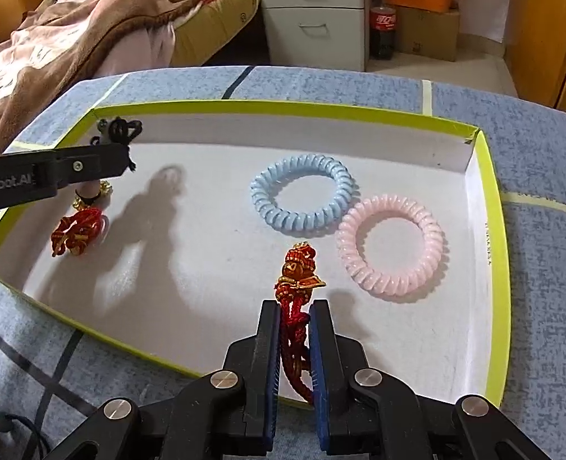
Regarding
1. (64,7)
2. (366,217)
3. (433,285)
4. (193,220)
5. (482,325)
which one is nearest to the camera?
(482,325)

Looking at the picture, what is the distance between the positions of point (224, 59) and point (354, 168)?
4.648 feet

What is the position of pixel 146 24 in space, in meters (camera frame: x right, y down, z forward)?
(-0.338, -0.500, 0.692)

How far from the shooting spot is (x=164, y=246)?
0.587 ft

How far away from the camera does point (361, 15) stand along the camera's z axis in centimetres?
101.5

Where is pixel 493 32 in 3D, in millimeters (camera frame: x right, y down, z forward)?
(969, -912, 1189)

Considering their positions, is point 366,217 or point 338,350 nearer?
point 338,350

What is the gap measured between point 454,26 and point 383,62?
35.2 cm

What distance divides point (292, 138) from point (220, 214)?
6.4cm

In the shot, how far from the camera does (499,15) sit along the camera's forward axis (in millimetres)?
1109

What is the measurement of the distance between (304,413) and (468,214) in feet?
0.418

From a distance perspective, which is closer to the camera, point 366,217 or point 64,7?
point 366,217

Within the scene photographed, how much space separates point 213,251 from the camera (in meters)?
0.173

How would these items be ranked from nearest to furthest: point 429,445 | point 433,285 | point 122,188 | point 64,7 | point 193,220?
point 429,445 < point 433,285 < point 193,220 < point 122,188 < point 64,7

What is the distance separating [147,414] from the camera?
0.066 meters

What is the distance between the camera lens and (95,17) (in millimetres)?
611

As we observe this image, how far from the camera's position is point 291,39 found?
46.07 inches

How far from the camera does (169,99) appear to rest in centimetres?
27.6

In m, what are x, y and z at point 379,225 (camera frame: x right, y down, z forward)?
(0.047, -0.002, 0.165)

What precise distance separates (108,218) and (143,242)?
39 mm

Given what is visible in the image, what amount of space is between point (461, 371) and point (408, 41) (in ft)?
4.797

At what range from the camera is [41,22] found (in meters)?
1.139

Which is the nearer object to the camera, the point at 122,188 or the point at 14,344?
the point at 14,344
